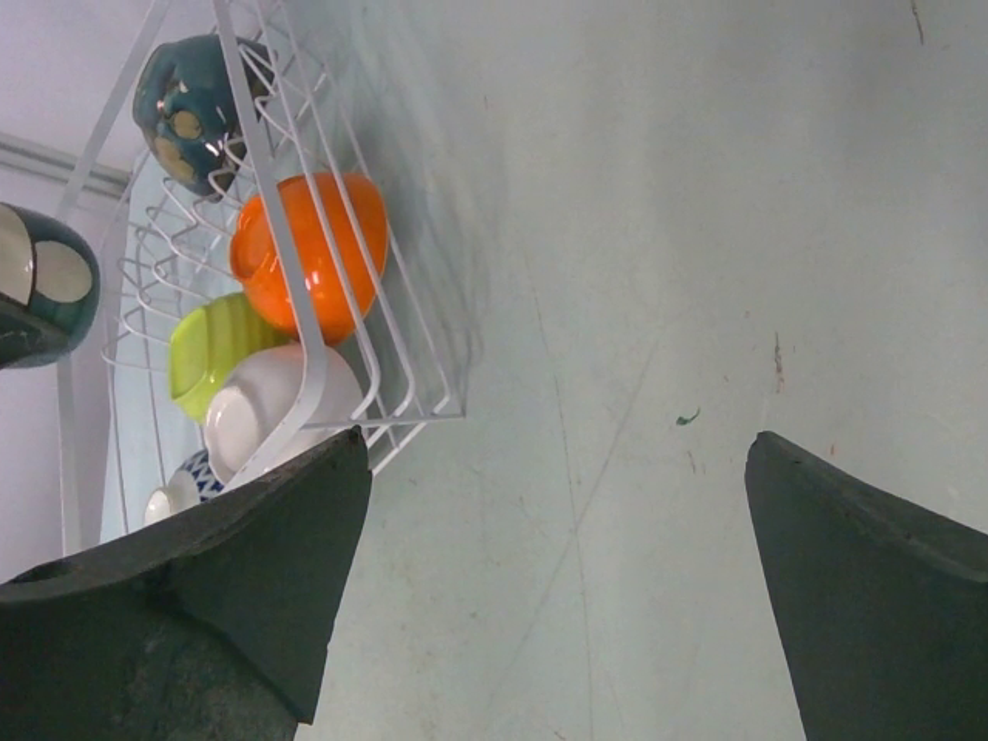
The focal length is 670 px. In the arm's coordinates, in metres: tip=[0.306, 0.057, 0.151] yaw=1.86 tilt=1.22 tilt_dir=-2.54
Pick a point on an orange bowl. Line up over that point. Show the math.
Orange bowl: pixel (255, 261)
Spot straight below the gripper: (799, 473)
Gap right in the picture ≈ -0.282 m
Gap up in the picture ≈ 0.132 m
Picture right, in the arm's axes = (cos(yaw), sin(yaw)) = (cos(1.86), sin(1.86)) = (-0.285, 0.958)
Picture up, in the arm's axes = (-sin(yaw), cos(yaw)) = (-0.958, -0.285)
Move = gap right × picture right + gap up × picture up = -0.282 × (-0.285, 0.958) + 0.132 × (-0.958, -0.285) = (-0.046, -0.308) m
New position = tip + move = (0.306, 0.057) + (-0.046, -0.308) = (0.260, -0.251) m
Length of the move = √((-0.046)² + (-0.308)²) = 0.311 m
Lined up before the move (within 0.02 m)? 0.311 ≥ 0.02, so no
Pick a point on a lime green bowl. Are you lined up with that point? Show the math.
Lime green bowl: pixel (223, 332)
Spot straight below the gripper: (799, 473)
Gap right in the picture ≈ -0.350 m
Gap up in the picture ≈ 0.103 m
Picture right, in the arm's axes = (cos(yaw), sin(yaw)) = (cos(1.86), sin(1.86)) = (-0.285, 0.958)
Picture up, in the arm's axes = (-sin(yaw), cos(yaw)) = (-0.958, -0.285)
Move = gap right × picture right + gap up × picture up = -0.350 × (-0.285, 0.958) + 0.103 × (-0.958, -0.285) = (0.001, -0.365) m
New position = tip + move = (0.306, 0.057) + (0.001, -0.365) = (0.307, -0.308) m
Length of the move = √(0.001² + (-0.365)²) = 0.365 m
Lined up (within 0.02 m)? 0.365 ≥ 0.02, so no
